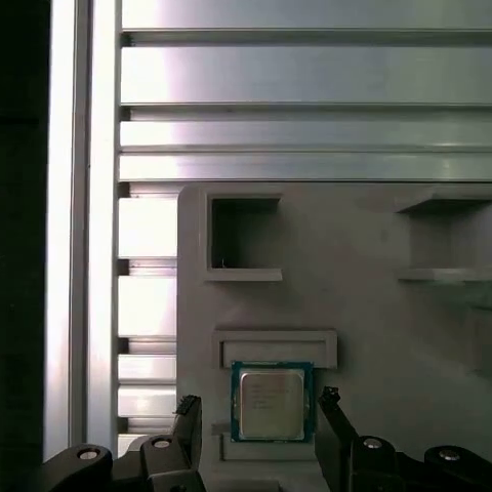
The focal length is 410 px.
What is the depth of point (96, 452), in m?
0.107
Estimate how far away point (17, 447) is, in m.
1.056
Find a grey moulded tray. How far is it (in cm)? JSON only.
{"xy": [459, 228], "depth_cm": 19.1}
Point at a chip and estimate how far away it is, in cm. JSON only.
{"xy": [271, 392], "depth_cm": 18.4}
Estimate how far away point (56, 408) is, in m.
0.206
